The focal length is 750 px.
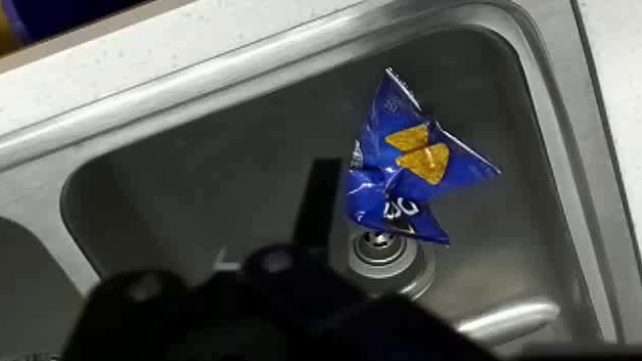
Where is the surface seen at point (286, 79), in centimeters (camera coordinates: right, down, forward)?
(-2.3, -7.1, 52.2)

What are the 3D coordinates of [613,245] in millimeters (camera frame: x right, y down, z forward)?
(244, 55, 608)

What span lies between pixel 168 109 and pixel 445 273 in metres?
0.380

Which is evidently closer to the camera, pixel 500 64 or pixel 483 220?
pixel 500 64

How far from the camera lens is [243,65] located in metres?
0.511

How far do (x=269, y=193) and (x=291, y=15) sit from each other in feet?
0.863

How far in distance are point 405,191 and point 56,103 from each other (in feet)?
0.956

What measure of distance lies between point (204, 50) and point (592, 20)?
0.883ft

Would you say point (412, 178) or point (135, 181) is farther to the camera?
point (135, 181)

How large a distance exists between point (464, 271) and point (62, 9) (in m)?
0.570

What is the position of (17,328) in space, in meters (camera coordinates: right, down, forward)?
(-0.297, 0.144, 0.802)

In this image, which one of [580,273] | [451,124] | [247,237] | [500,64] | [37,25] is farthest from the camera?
[37,25]

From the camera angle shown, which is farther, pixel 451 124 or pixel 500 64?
pixel 451 124

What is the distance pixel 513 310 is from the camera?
0.795 m

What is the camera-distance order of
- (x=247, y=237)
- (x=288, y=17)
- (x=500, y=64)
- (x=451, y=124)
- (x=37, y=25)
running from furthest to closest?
(x=37, y=25), (x=247, y=237), (x=451, y=124), (x=500, y=64), (x=288, y=17)

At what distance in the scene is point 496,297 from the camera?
803 millimetres

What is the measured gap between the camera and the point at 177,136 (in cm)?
68.7

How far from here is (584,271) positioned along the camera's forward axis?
0.629 metres

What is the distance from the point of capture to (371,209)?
67.2 cm

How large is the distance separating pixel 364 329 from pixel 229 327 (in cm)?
2.4

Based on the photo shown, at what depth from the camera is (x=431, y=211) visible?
2.231 ft

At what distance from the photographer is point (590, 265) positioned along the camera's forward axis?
0.624 metres

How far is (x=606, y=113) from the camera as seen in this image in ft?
1.781
